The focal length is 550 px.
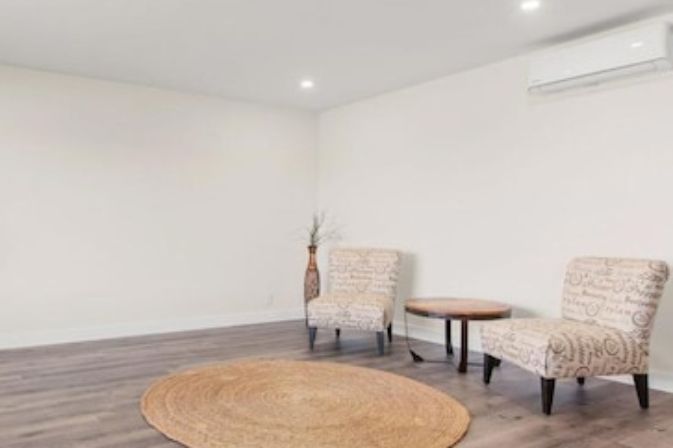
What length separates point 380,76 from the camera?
216 inches

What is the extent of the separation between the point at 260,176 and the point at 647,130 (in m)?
3.65

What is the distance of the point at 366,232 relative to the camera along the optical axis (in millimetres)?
6309

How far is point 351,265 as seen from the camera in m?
5.78

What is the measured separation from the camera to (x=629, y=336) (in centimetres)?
378

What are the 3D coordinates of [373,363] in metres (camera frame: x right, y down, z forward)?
(0.27, 1.14, 4.56)

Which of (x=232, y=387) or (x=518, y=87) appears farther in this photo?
(x=518, y=87)

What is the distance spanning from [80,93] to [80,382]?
9.32 feet

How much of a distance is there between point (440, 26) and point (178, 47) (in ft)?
6.50

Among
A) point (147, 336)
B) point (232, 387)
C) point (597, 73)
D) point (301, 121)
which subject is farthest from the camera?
point (301, 121)

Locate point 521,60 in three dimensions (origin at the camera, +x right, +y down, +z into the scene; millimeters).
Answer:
(1479, -1352, 5024)

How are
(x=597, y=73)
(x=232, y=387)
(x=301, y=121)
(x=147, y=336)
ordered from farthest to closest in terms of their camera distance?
1. (x=301, y=121)
2. (x=147, y=336)
3. (x=597, y=73)
4. (x=232, y=387)

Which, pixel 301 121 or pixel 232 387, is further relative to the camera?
pixel 301 121

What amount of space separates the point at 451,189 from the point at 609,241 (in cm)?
146

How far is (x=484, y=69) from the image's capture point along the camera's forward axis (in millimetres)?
5275

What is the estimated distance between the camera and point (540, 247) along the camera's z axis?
4857mm

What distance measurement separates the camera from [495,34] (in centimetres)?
443

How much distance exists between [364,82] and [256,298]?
8.64ft

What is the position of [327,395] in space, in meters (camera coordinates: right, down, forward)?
(-0.08, 1.11, 3.57)

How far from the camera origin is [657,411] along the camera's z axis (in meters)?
3.69

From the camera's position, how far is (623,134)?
443cm

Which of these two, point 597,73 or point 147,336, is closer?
point 597,73

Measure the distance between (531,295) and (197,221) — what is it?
3.26 m
